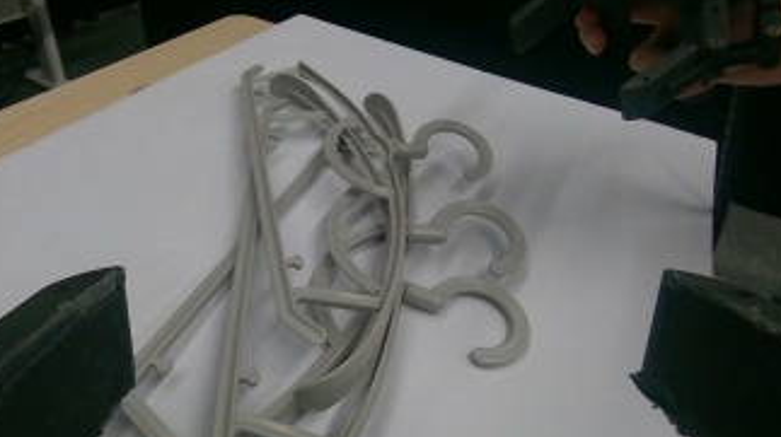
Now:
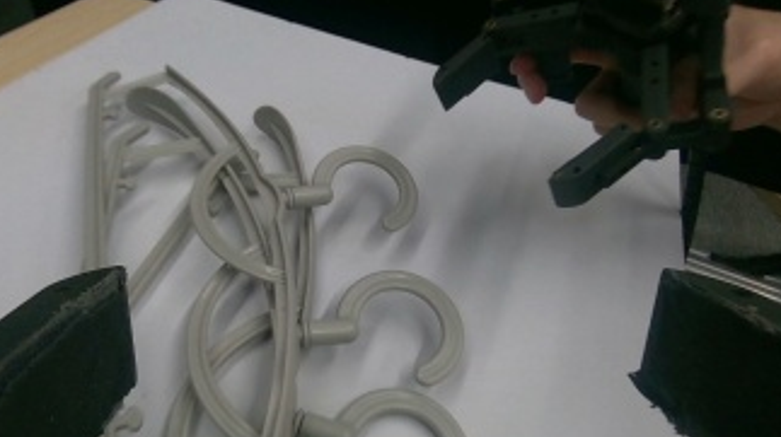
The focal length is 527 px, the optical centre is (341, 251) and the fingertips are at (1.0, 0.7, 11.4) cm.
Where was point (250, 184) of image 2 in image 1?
[365, 142]
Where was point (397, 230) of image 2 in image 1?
[477, 180]
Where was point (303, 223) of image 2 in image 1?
[404, 171]
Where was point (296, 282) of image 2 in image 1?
[403, 202]
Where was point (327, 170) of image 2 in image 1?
[424, 134]
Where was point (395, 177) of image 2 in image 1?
[475, 144]
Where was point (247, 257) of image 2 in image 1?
[367, 183]
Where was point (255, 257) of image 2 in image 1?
[372, 184]
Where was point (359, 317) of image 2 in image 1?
[448, 229]
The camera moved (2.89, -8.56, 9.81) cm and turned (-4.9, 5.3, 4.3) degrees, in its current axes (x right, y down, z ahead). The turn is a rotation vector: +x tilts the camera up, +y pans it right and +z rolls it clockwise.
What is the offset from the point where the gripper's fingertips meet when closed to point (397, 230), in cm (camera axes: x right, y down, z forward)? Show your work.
Same point in image 1: (477, 180)
Lens distortion: small
Without the rotation = (477, 180) rotated by (4.9, -5.3, -4.3) degrees = (420, 127)
Shift in y = 127 - 230 = -103 px
Pixels from centre = 127 - 251 = -124 px
Depth = (focal length * move down - pixels from centre * move ahead) / shift = (527 * (-8.56) - (-124) * 9.81) / (-103) = (-4511.12 - (-1216.44)) / (-103) = -3294.68 / (-103) = 32.0 cm
Right of the camera = (x - centre x) * depth / focal length = (397 - 341) * 32.0 / 527 = 3.4 cm
Down from the camera = (y - centre y) * depth / focal length = (230 - 251) * 32.0 / 527 = -1.3 cm
Offset = (right, down, depth) - fingertips = (3.4, -1.3, 32.0) - (1.0, 0.7, 11.4) = (2.4, -2.0, 20.6) cm
Between the fingers? no
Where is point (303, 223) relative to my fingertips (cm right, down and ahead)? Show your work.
Same point in image 1: (404, 171)
Lens distortion: small
Without the rotation = (404, 171) rotated by (4.9, -5.3, -4.3) degrees = (348, 122)
Shift in y = 122 - 223 = -101 px
Pixels from centre = 122 - 251 = -129 px
Depth = (focal length * move down - pixels from centre * move ahead) / shift = (527 * (-8.56) - (-129) * 9.81) / (-101) = (-4511.12 - (-1265.49)) / (-101) = -3245.63 / (-101) = 32.1 cm
Right of the camera = (x - centre x) * depth / focal length = (303 - 341) * 32.1 / 527 = -2.3 cm
Down from the camera = (y - centre y) * depth / focal length = (223 - 251) * 32.1 / 527 = -1.7 cm
Offset = (right, down, depth) - fingertips = (-2.3, -1.7, 32.1) - (1.0, 0.7, 11.4) = (-3.3, -2.4, 20.7) cm
Between the fingers? no
